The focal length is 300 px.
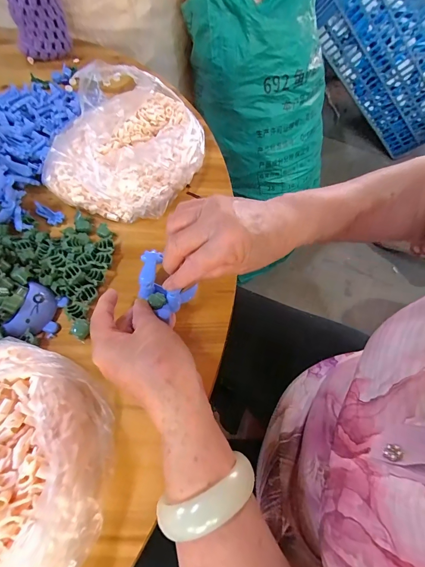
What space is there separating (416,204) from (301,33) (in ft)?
1.944

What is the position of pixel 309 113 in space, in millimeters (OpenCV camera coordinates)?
(259, -452, 790)

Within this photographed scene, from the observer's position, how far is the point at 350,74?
132.1 cm

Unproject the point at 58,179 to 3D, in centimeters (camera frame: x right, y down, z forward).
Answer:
(-18.1, -12.3, 35.5)

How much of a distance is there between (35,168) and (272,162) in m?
0.630

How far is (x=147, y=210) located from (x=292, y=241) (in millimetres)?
189

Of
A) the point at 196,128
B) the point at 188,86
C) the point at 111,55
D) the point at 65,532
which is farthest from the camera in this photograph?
the point at 188,86

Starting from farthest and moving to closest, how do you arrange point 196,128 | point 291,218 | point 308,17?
point 308,17, point 196,128, point 291,218

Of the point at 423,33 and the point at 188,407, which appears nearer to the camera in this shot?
the point at 188,407

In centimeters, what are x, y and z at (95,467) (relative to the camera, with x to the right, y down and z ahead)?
(-8.9, 14.1, 23.3)

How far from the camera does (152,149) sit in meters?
0.367

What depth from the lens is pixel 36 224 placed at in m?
0.363

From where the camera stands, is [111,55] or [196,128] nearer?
[196,128]

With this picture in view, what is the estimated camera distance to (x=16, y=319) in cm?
28.7

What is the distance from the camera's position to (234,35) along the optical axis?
633 millimetres

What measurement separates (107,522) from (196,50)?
2.893ft

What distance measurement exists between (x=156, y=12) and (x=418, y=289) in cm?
134.9

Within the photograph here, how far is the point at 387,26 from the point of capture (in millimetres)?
1211

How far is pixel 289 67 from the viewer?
672 millimetres

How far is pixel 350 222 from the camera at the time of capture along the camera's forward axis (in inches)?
11.39

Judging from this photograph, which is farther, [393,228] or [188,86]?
[188,86]

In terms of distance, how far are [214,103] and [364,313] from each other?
0.945 meters

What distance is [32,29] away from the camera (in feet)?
1.796
